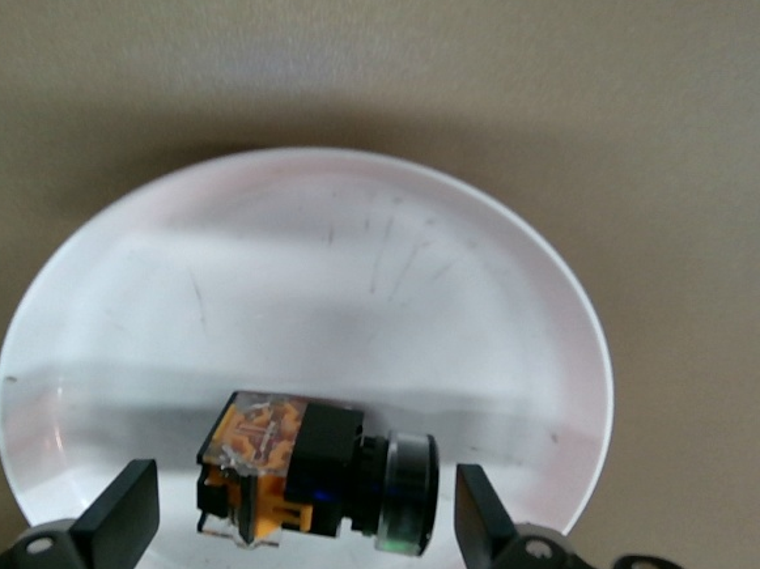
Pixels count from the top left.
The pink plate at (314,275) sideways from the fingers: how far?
0.2 cm to the right

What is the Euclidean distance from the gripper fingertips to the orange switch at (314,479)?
~2.7 cm

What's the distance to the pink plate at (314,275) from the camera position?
~15.1 cm

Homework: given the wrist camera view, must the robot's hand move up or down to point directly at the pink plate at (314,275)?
Up

